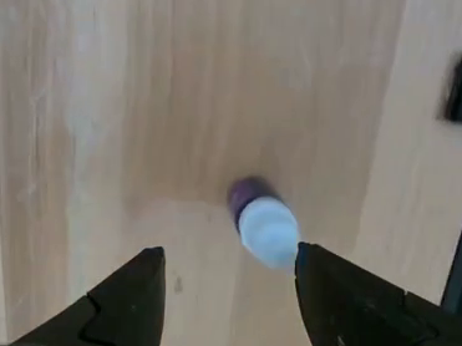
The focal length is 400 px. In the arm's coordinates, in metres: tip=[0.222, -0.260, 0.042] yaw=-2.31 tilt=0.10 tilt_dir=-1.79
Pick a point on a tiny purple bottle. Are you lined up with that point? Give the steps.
Tiny purple bottle: pixel (263, 220)
Where the gripper would land: (206, 195)
Gap right in the picture ~ 0.014 m
Gap up in the picture ~ 0.003 m
Picture right, in the arm's axes = (cos(yaw), sin(yaw)) = (cos(-2.31), sin(-2.31)) = (-0.674, -0.739)
Picture up, in the arm's axes = (-sin(yaw), cos(yaw)) = (0.739, -0.674)
Move = gap right * picture right + gap up * picture up = 0.014 * (-0.674, -0.739) + 0.003 * (0.739, -0.674) = (-0.007, -0.012) m
Goal = tip + move = (0.222, -0.260) + (-0.007, -0.012) = (0.215, -0.272) m
Distance to move = sqrt((-0.007)**2 + (-0.012)**2) = 0.014 m
Lined up (within 0.02 m)? 0.014 < 0.02, so yes
